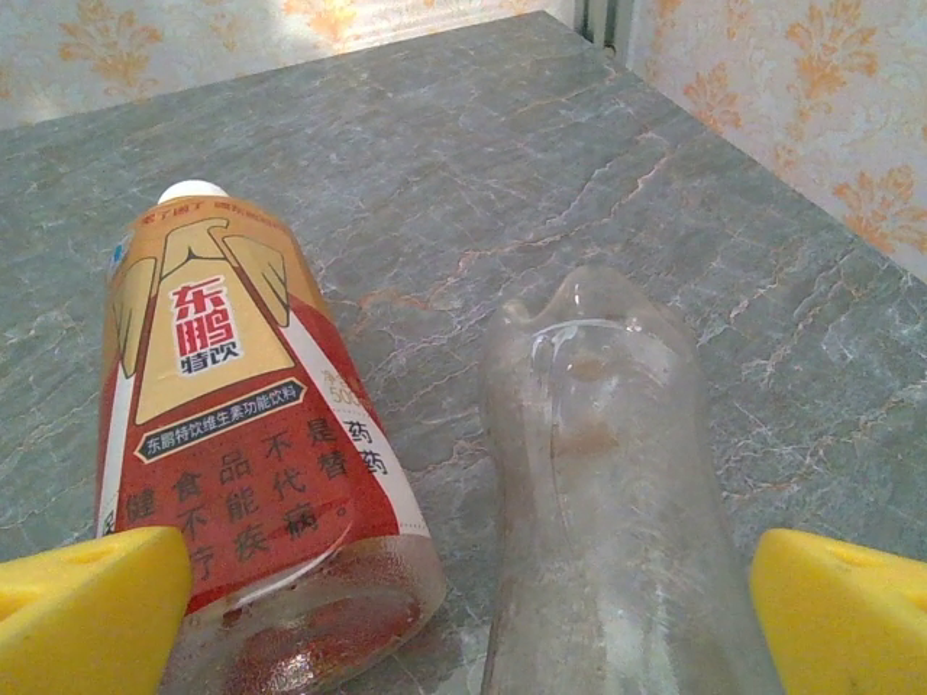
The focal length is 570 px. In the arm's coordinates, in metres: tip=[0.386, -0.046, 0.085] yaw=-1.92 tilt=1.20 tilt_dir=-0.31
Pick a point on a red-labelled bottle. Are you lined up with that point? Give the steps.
Red-labelled bottle: pixel (231, 435)
Where the gripper would land, going straight down: (497, 662)
Error right in the picture ≈ -0.051 m
Error up in the picture ≈ 0.028 m
Picture right, in the arm's axes = (cos(yaw), sin(yaw)) = (cos(-1.92), sin(-1.92)) = (-0.342, -0.940)
Picture up, in the arm's axes = (-sin(yaw), cos(yaw)) = (0.940, -0.342)
Move = error right * picture right + error up * picture up = -0.051 * (-0.342, -0.940) + 0.028 * (0.940, -0.342) = (0.044, 0.038) m
Target = tip + move = (0.386, -0.046) + (0.044, 0.038) = (0.430, -0.008) m
Distance to move = sqrt(0.044^2 + 0.038^2) = 0.058 m
Lined up (within 0.02 m)? 0.058 >= 0.02, so no
